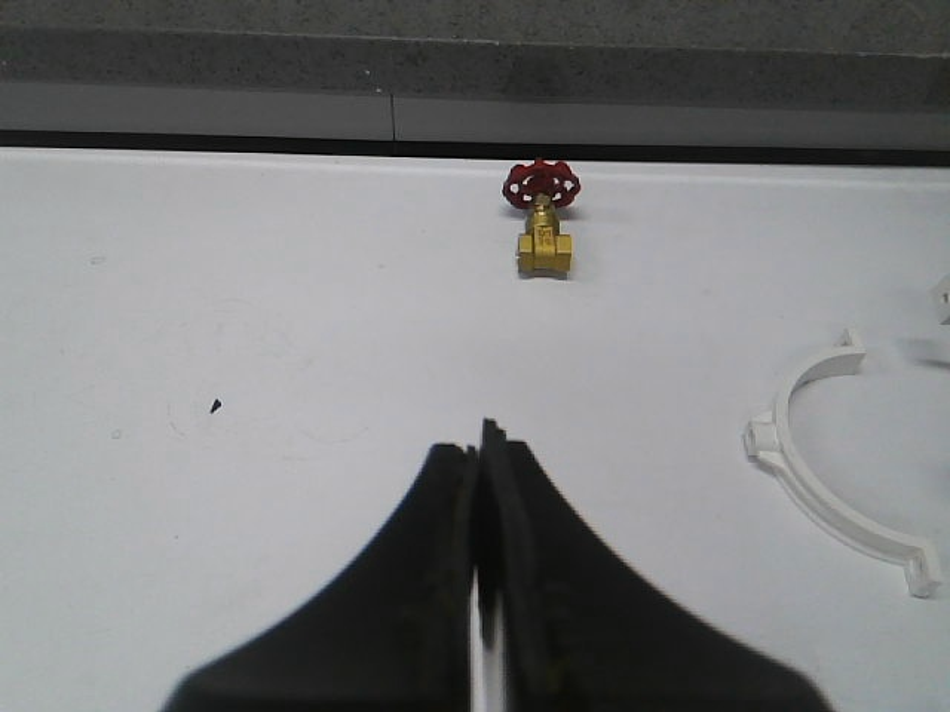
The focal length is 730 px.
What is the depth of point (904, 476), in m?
0.384
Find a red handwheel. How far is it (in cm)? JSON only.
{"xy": [552, 178], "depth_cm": 48.8}
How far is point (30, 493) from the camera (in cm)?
36.8
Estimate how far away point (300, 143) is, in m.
0.557
